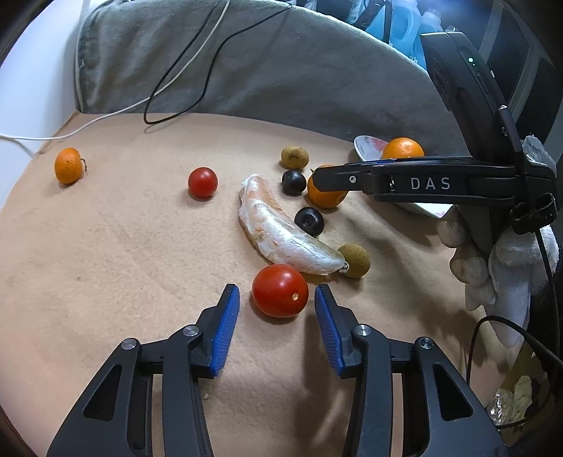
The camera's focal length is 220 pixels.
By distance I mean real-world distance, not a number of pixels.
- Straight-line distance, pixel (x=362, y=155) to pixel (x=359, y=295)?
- 195 mm.
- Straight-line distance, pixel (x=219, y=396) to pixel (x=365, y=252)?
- 135 mm.
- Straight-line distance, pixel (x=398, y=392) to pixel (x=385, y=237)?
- 146 mm.
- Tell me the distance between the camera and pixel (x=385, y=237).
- 199 mm.
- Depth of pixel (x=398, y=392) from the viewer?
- 102 mm.
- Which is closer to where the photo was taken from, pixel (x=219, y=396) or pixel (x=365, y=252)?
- Pixel (x=219, y=396).
